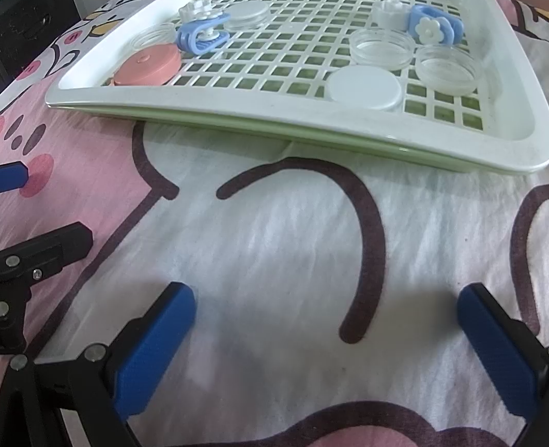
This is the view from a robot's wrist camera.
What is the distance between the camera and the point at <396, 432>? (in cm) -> Maybe 8.0 centimeters.
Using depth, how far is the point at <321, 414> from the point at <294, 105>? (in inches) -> Estimated: 4.2 inches.
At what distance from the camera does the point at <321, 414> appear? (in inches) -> That's 3.4 inches.
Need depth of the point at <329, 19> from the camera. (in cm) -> It's 19.9 centimeters away.
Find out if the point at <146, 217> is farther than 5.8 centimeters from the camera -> yes
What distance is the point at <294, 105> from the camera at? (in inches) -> Around 4.4 inches.
